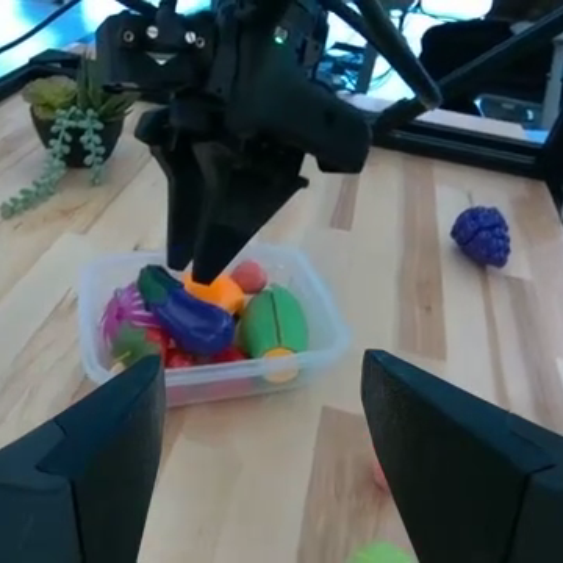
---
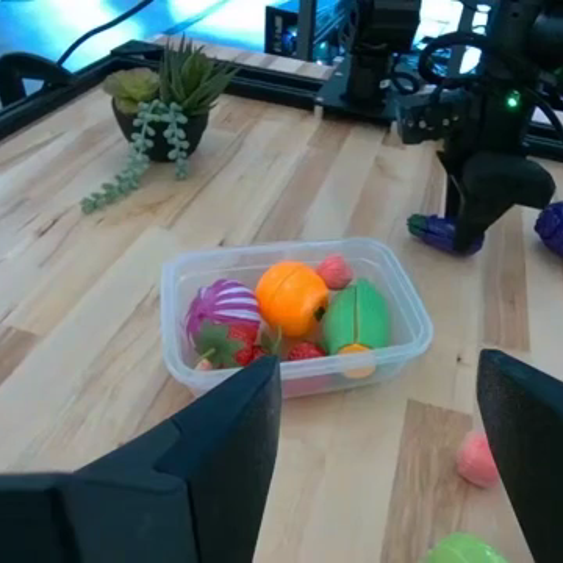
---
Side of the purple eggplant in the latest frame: right.
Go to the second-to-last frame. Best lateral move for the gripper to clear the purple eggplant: right.
